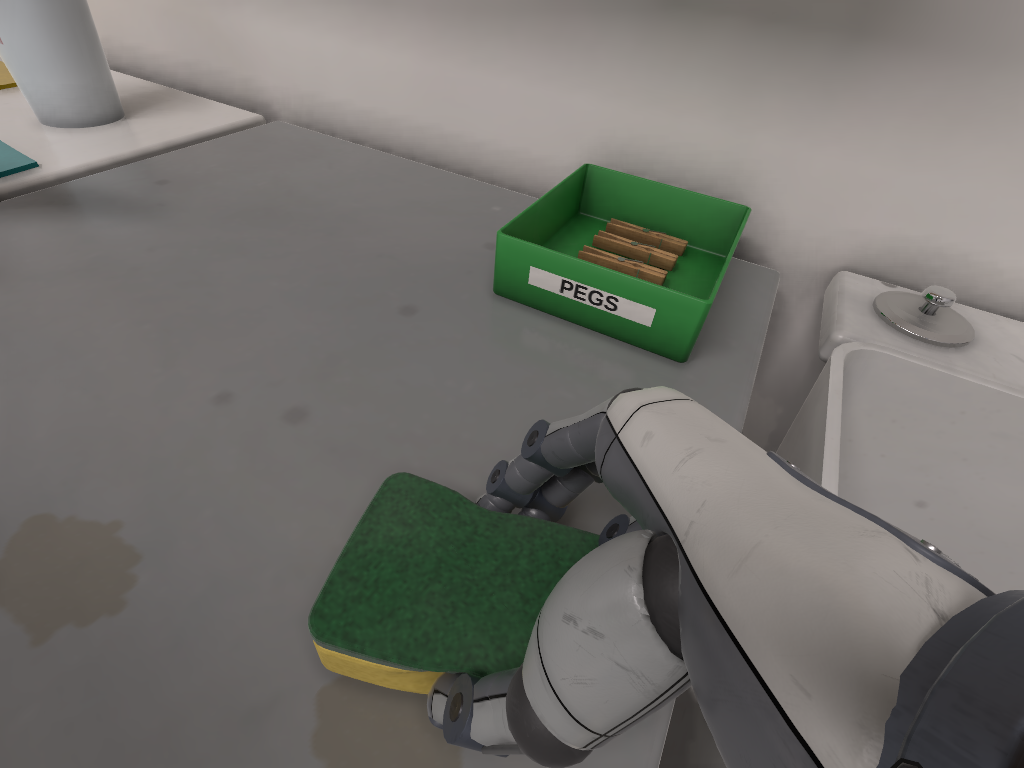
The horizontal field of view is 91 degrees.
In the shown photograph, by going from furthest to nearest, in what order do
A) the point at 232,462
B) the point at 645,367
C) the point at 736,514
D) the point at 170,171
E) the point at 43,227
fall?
the point at 170,171
the point at 43,227
the point at 645,367
the point at 232,462
the point at 736,514

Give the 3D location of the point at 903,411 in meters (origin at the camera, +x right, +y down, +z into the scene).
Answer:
(0.286, 0.020, 0.367)

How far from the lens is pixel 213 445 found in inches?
10.11

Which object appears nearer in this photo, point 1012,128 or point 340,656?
point 340,656

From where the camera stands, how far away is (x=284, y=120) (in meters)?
0.642

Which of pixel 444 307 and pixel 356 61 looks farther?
pixel 356 61

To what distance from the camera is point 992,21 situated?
31.9 cm

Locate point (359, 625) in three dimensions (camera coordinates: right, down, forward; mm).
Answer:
(-47, 74, 154)

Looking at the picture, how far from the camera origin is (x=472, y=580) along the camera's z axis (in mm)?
168

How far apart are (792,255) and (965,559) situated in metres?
0.286

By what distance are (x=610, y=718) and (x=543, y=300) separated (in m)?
0.290

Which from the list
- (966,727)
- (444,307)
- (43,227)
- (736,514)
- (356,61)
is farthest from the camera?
(356,61)

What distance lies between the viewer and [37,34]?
0.482 metres

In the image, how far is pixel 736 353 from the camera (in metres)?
0.351

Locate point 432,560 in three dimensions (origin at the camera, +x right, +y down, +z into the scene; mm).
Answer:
(-27, 60, 171)

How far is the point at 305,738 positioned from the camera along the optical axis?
0.564ft

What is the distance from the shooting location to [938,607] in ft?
0.210

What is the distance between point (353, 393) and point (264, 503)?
0.260 ft

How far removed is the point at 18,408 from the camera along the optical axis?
0.864 ft

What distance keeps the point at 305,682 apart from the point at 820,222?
48.5cm

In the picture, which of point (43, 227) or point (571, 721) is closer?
point (571, 721)

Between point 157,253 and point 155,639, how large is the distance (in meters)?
0.303

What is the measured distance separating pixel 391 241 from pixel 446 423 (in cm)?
21.1
